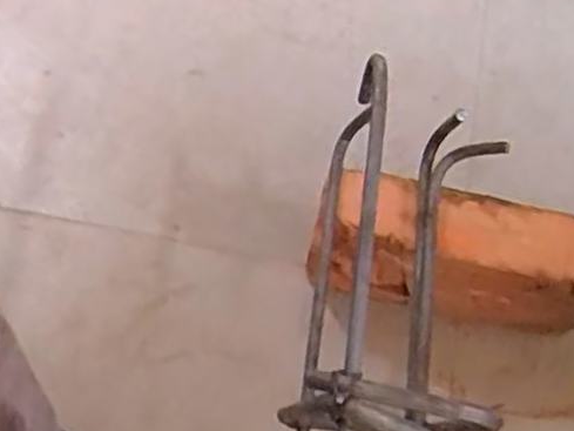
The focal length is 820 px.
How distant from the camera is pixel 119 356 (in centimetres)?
55.8

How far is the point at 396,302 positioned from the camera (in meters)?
0.578

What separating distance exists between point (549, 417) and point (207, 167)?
0.992 feet

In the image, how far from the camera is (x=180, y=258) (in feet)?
1.944

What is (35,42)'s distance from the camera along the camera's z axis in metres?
0.655

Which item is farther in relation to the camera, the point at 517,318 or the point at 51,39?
the point at 51,39

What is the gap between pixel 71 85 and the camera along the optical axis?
640mm

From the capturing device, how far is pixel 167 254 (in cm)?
59.3

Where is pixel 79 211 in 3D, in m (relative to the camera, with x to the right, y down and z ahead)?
(-0.151, -0.003, 0.600)

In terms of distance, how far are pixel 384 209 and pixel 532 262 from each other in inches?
3.70

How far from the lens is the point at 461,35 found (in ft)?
2.218

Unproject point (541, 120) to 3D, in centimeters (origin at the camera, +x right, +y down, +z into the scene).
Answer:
(20.0, -7.5, 64.4)

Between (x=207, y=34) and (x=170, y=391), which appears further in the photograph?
(x=207, y=34)

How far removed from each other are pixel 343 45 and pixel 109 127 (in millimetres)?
200

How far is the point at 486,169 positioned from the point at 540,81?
0.299 feet

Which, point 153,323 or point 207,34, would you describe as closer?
point 153,323

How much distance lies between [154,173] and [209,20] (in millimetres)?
147

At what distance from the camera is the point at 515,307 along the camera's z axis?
53.8 cm

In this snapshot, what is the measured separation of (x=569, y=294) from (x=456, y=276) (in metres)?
0.070

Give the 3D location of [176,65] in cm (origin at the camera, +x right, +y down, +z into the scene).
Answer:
(-8.7, -11.9, 65.3)

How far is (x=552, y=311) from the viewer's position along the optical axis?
530 millimetres
